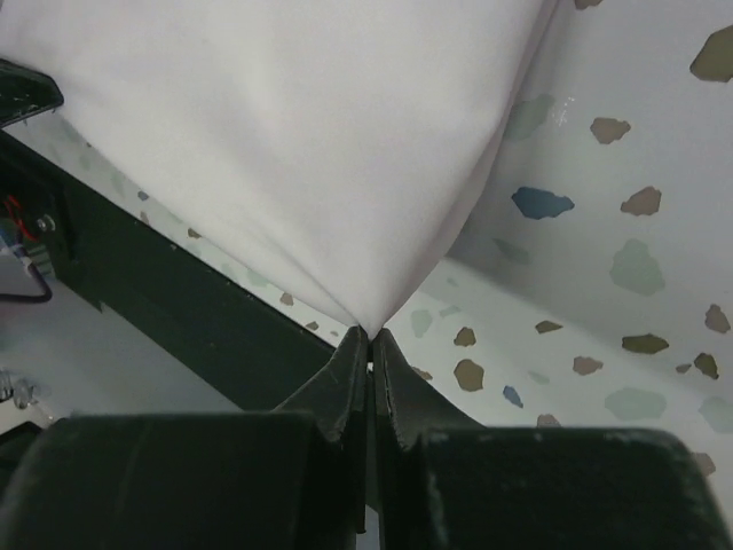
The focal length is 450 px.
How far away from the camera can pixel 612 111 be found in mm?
127

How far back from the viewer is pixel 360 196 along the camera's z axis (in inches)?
6.00

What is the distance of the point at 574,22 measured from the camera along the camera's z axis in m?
0.122

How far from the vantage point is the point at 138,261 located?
0.316m

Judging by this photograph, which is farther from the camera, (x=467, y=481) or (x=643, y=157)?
(x=643, y=157)

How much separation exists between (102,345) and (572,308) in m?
0.436

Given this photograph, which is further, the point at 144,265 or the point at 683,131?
the point at 144,265

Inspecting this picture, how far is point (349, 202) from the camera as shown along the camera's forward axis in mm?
154

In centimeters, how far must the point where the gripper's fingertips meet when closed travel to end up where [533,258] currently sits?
6.5

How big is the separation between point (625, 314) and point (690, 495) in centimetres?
13.9

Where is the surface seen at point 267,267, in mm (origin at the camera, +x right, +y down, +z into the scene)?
(-41, -6, 172)

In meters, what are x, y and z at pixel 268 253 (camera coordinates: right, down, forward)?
(-0.040, -0.011, 0.168)

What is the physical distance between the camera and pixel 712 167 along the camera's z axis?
4.76 inches

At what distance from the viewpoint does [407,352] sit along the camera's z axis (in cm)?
21.9

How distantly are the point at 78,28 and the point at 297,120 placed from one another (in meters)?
0.122

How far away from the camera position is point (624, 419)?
0.034 meters

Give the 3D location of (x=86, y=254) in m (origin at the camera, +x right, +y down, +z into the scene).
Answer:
(-0.232, -0.022, 0.357)

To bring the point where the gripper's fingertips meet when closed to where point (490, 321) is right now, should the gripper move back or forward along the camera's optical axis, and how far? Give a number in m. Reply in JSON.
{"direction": "forward", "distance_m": 0.035}

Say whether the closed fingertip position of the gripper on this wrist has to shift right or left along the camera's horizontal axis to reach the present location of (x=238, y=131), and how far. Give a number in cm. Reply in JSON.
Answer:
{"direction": "left", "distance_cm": 5.2}

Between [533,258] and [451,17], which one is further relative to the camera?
[533,258]

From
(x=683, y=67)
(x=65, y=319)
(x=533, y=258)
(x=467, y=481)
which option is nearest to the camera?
(x=467, y=481)

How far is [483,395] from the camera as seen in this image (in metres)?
0.206

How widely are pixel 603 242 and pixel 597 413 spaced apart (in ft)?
0.241

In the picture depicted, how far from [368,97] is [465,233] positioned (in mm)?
60

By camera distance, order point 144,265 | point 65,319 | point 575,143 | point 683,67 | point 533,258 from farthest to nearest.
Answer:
point 65,319 → point 144,265 → point 533,258 → point 575,143 → point 683,67

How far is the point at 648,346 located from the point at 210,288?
237 millimetres

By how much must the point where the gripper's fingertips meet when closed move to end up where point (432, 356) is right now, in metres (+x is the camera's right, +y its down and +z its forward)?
(0.028, 0.017, 0.062)
